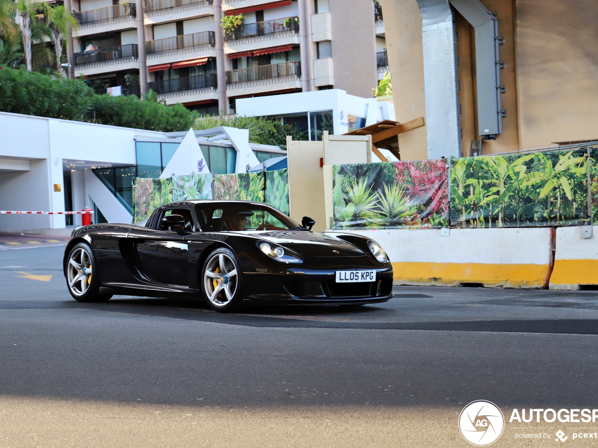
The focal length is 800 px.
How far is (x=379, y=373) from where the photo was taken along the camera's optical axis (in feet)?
15.3

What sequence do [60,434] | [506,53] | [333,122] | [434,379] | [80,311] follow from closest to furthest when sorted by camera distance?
[60,434] → [434,379] → [80,311] → [506,53] → [333,122]

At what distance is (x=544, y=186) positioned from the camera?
10.3 m

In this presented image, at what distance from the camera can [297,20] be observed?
185 ft

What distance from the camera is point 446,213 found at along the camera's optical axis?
11.2 metres

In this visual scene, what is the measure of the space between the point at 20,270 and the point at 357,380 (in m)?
12.5

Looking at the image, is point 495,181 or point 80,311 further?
point 495,181

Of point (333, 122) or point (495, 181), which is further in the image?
point (333, 122)

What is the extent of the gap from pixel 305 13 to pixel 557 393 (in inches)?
2137

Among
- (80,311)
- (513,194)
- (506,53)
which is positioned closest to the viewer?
(80,311)

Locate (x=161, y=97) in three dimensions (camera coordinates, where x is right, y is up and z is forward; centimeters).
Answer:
(-1032, 951, 6025)

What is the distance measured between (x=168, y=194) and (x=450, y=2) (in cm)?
737

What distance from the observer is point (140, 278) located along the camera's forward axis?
868 cm

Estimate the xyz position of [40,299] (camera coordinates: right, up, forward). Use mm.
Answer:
(-3196, -930, 9884)

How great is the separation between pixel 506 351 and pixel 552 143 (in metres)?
12.3

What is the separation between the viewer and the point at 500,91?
16289mm

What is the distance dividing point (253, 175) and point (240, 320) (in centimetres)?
827

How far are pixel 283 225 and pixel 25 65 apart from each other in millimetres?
48594

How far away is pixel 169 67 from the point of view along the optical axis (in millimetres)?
59662

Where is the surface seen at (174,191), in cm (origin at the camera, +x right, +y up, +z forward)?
(-278, 73, 1793)

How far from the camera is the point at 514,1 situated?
55.9 feet

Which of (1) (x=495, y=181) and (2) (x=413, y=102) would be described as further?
(2) (x=413, y=102)

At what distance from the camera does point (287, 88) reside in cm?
5709
